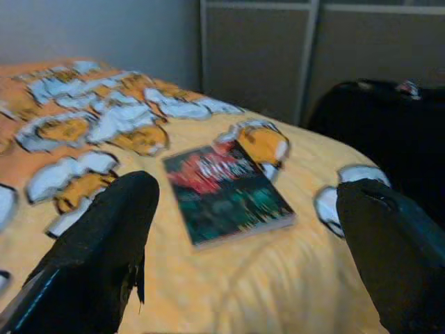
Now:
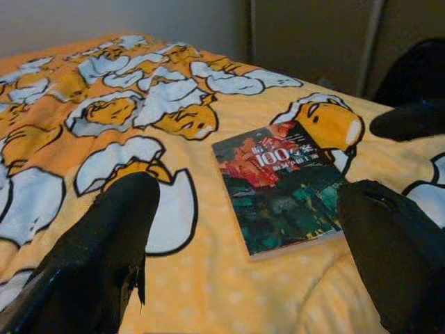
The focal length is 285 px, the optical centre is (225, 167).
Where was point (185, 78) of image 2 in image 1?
[139, 102]
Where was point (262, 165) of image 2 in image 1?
[206, 176]
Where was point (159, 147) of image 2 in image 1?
[113, 161]
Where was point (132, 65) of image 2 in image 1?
[86, 88]
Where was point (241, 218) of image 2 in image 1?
[186, 218]
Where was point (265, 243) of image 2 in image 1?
[206, 236]
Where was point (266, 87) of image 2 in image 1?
[212, 113]
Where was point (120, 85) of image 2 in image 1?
[74, 106]
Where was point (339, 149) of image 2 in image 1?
[269, 163]
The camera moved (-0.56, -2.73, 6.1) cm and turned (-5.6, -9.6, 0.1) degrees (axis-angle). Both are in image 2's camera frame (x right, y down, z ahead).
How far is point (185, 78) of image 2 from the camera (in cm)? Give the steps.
Match in image 1: (139, 102)
Lens distortion: small
Corrected for the turn = (139, 102) rotated by (5.6, 9.6, -0.1) degrees = (187, 75)
Shift in y = 75 - 78 = -3 px, too small to triangulate
Estimated depth ≈ 65.7 cm
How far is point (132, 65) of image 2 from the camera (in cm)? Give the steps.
Match in image 1: (86, 88)
Lens distortion: small
Corrected for the turn = (86, 88) rotated by (5.6, 9.6, -0.1) degrees = (138, 63)
Shift in x = 138 - 132 = 6 px, too small to triangulate
Estimated depth ≈ 79.7 cm
